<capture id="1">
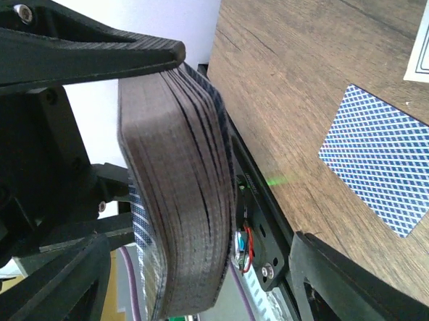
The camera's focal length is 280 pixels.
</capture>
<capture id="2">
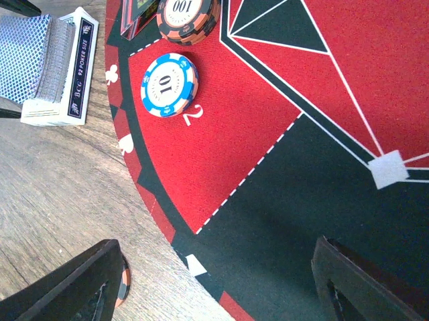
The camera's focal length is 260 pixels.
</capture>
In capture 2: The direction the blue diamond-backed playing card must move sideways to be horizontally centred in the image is right.
